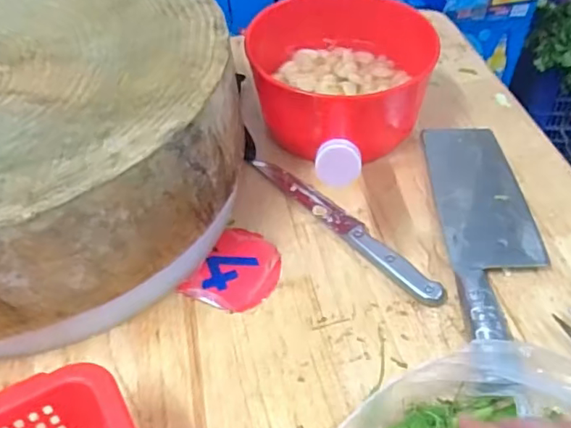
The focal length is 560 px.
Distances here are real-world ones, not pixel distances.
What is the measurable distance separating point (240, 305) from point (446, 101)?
14.33 inches

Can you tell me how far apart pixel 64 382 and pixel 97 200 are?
12.0 cm

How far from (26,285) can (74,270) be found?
32 millimetres

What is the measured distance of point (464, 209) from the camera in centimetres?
55.3

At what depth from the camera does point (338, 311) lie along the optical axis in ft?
1.582

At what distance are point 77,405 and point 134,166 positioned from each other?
167 mm

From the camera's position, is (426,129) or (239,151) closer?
(239,151)

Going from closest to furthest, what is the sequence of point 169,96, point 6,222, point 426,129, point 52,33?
point 6,222 → point 169,96 → point 52,33 → point 426,129

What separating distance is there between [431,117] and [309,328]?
1.015 ft

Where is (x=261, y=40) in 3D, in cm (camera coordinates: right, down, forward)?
(-2.6, -19.1, 62.5)

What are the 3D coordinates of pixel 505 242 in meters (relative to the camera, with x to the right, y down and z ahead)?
(0.205, 0.027, 0.510)

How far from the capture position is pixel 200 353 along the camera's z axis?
1.524ft

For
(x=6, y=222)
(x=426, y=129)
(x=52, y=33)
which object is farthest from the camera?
(x=426, y=129)

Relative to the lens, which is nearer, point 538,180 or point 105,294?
point 105,294

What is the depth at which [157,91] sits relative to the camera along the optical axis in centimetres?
44.9

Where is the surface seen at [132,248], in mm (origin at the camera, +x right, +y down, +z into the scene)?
(-115, 26, 436)

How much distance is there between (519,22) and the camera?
1.245m

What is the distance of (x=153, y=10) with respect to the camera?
0.540 meters

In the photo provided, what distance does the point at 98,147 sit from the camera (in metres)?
0.405

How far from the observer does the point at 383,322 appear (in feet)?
1.551

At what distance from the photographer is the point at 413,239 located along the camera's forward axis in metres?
0.533

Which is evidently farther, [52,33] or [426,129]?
[426,129]

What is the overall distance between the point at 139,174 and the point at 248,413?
0.196 metres
